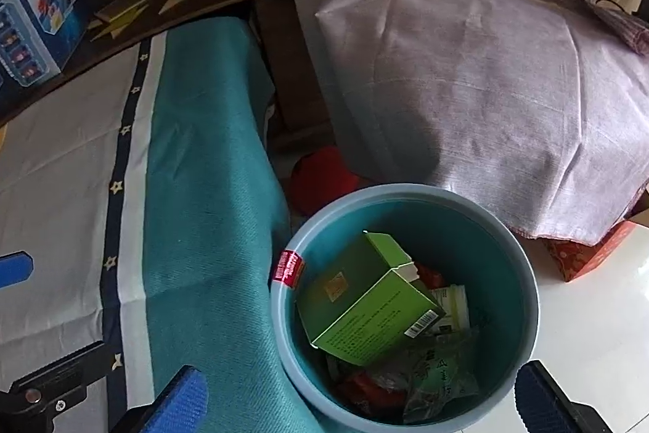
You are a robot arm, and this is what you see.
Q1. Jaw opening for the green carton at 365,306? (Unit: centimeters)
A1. 10.9 cm

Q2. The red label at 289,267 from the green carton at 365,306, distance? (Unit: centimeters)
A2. 7.8 cm

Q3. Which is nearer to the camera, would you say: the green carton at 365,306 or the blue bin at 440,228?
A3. the green carton

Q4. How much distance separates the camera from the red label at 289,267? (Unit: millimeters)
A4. 337 mm

